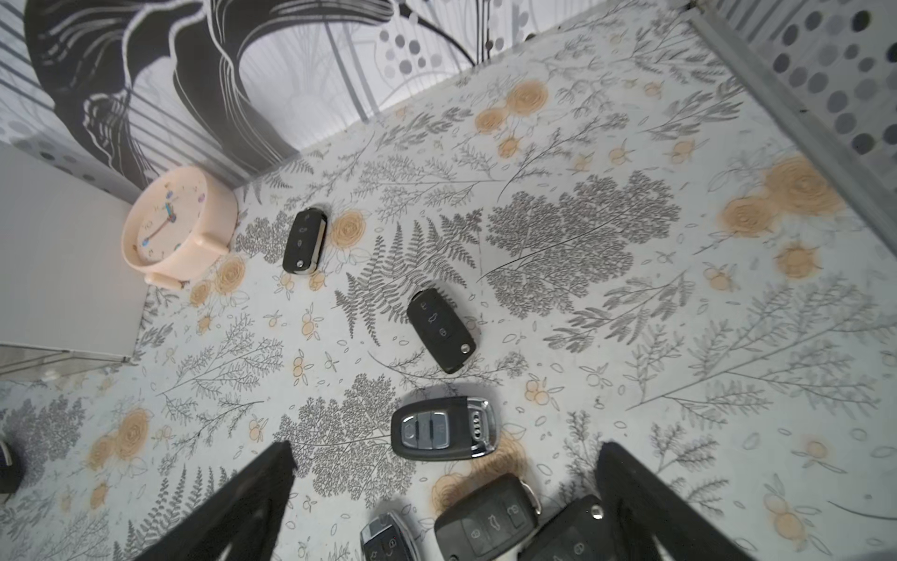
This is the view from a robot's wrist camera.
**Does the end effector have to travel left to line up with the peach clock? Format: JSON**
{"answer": true}

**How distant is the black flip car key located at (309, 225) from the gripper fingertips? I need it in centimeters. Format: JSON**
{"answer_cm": 27.9}

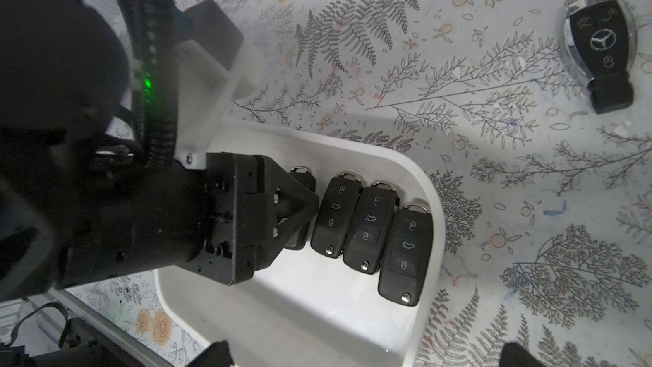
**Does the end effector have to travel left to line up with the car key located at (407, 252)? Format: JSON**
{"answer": false}

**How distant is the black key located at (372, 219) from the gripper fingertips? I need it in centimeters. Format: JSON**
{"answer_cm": 12.8}

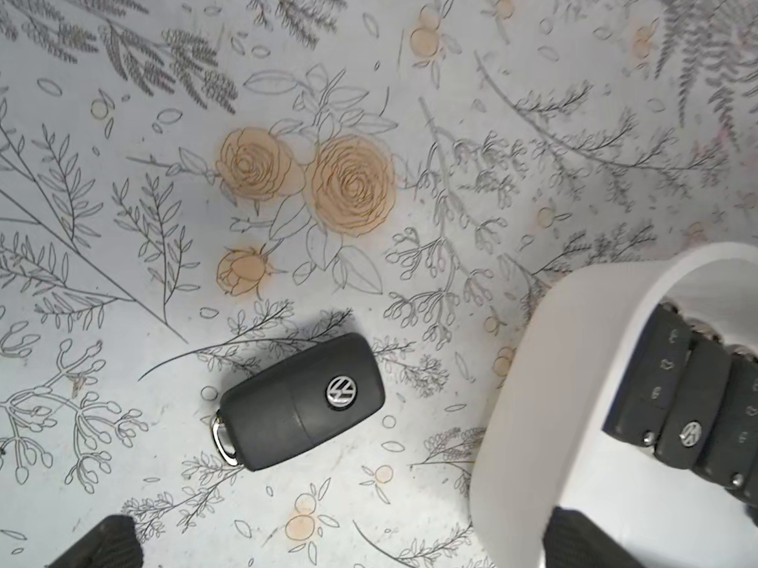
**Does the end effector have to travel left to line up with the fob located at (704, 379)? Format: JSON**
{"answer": false}

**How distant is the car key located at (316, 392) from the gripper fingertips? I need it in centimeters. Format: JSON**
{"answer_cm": 7.5}

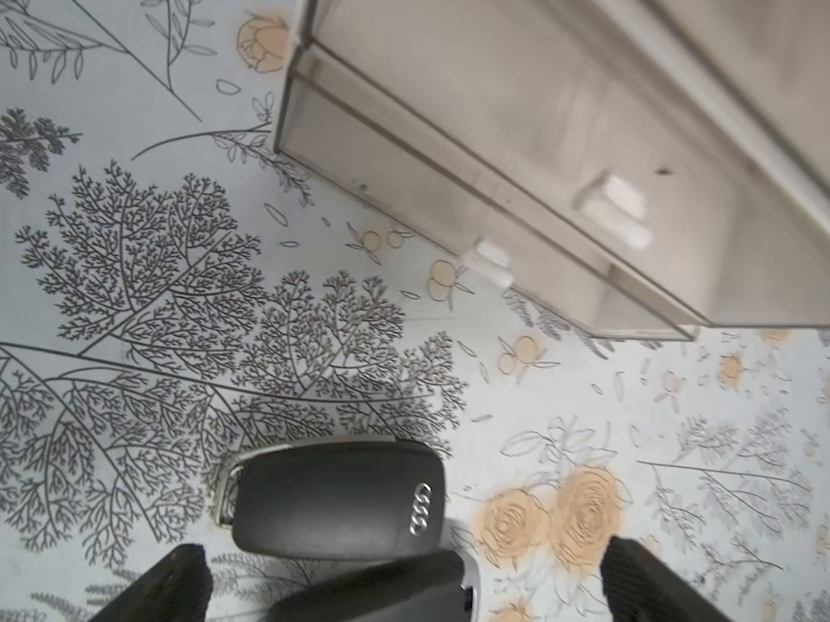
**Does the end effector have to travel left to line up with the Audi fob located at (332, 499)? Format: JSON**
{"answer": true}

